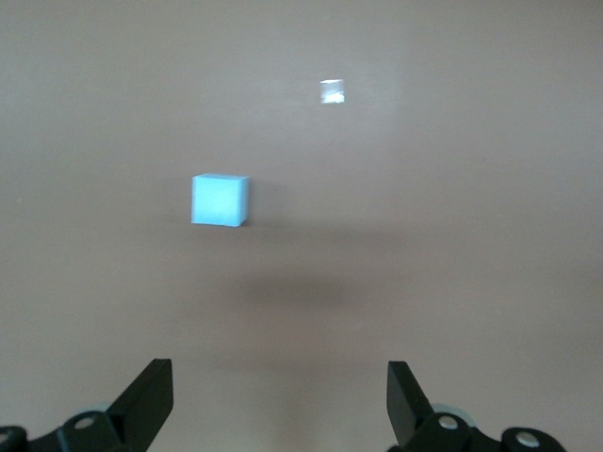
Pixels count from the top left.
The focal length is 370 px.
The breadth of the blue block at <220, 195> is about 7.2 centimeters.
The z-distance from the camera to the blue block at <220, 195> is 47.2 centimeters.
